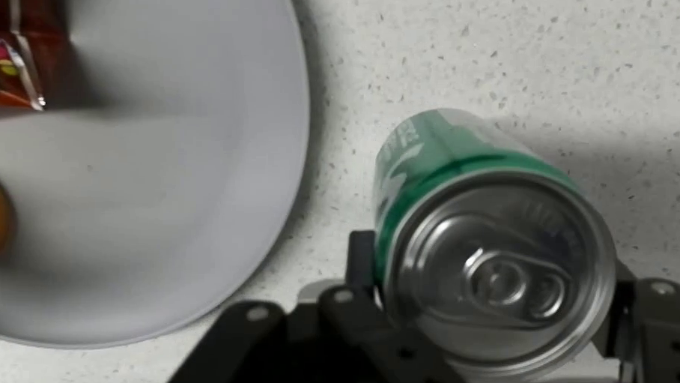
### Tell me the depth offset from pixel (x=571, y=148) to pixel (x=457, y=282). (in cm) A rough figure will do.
-11

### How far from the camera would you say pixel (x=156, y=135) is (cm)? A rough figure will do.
26

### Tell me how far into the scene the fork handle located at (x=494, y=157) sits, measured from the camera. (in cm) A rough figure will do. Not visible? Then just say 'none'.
none

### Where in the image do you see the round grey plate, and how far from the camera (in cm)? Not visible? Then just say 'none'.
(x=199, y=163), 27 centimeters

